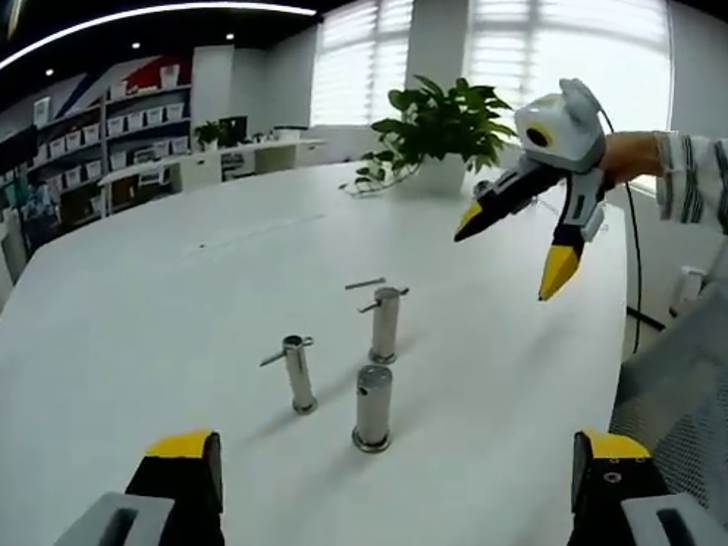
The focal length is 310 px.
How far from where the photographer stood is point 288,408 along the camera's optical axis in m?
0.209

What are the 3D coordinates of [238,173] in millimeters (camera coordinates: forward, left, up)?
(3997, 1785, 1419)

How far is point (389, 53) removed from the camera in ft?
8.964

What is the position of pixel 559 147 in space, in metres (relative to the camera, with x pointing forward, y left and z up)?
(0.211, -0.163, 0.112)

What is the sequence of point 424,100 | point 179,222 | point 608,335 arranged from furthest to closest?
point 424,100 → point 179,222 → point 608,335

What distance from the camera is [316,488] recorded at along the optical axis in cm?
15.3

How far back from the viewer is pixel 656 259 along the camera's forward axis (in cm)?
147.9

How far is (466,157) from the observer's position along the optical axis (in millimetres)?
763

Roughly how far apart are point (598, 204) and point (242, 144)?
12.117 feet

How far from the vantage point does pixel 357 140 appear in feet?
10.998

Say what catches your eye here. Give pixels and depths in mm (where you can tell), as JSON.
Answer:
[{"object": "loose cotter pin", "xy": [364, 282], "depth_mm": 373}, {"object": "potted plant", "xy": [436, 126], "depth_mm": 750}, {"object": "bare pin", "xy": [375, 405], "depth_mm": 158}, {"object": "grey mesh chair", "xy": [725, 411]}]

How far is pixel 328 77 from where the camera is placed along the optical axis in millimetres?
3471

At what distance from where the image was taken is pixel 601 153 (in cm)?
20.6

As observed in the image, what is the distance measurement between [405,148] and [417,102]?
0.155 meters

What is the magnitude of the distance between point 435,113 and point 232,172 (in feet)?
12.784

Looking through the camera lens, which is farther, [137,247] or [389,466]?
[137,247]

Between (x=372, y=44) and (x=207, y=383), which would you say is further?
(x=372, y=44)

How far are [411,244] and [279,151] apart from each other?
3.286 m
